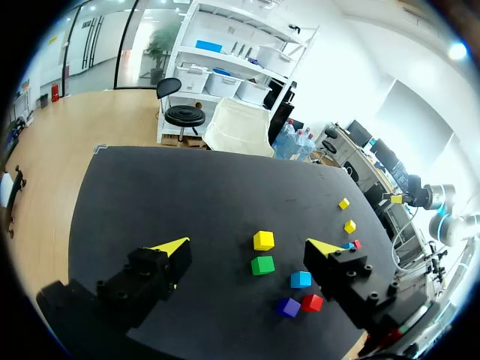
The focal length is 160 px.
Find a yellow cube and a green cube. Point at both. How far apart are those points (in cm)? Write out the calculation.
Yellow cube: pixel (264, 243), depth ≈ 27.9 cm
Green cube: pixel (262, 264), depth ≈ 24.8 cm
Difference across the image ≈ 2.9 cm
Depth difference = 27.9 - 24.8 = 3.1 cm
Straight-line distance = √(difference across the image² + depth difference²) = √(2.9² + 3.1²) = 4.2 cm
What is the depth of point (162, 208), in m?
0.271
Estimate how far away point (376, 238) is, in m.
0.513
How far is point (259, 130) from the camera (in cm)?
135.3
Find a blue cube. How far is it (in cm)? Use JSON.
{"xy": [301, 279], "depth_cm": 24.9}
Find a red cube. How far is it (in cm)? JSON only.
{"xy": [312, 303], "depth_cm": 21.7}
